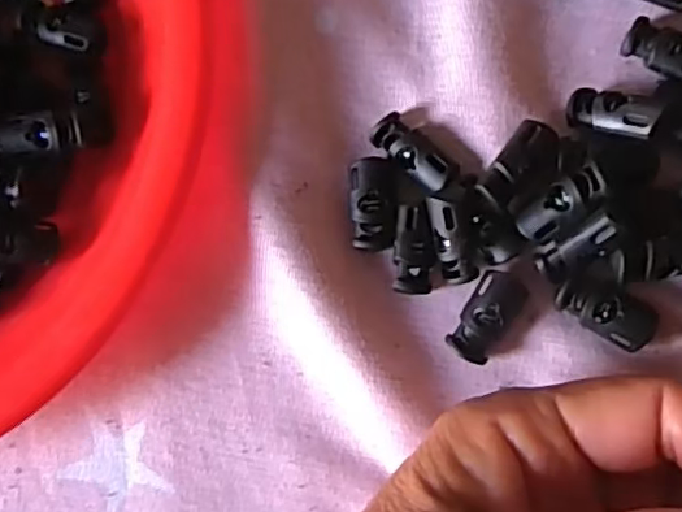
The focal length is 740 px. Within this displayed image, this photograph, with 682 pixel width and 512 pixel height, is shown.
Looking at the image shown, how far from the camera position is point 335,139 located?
228mm

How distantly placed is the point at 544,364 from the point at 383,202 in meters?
0.067

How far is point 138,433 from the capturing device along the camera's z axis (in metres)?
0.235

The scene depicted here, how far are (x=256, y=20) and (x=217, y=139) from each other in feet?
0.129

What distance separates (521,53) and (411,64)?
0.033 meters

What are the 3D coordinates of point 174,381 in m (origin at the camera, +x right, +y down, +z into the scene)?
(-0.053, 0.040, 0.233)

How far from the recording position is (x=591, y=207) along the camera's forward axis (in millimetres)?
200

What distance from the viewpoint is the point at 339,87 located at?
22.9cm

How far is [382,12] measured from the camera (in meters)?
0.231

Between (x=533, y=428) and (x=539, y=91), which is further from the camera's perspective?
(x=539, y=91)

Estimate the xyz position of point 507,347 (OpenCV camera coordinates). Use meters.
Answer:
(0.049, 0.027, 0.218)

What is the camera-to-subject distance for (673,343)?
8.27 inches

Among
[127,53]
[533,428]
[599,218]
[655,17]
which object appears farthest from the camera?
[127,53]

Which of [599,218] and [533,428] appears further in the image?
[599,218]

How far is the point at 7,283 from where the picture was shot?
235mm

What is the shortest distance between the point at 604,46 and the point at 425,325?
0.099 m

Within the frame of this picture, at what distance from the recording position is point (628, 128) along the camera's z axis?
19.9 centimetres

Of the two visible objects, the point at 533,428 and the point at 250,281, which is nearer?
the point at 533,428

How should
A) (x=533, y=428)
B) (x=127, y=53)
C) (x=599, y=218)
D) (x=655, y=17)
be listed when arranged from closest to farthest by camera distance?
(x=533, y=428) → (x=599, y=218) → (x=655, y=17) → (x=127, y=53)

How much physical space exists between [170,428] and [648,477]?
0.458ft

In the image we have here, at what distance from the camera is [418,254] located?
8.60 inches

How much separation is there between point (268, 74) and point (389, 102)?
1.48 inches

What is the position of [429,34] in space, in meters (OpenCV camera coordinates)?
(0.027, -0.068, 0.226)
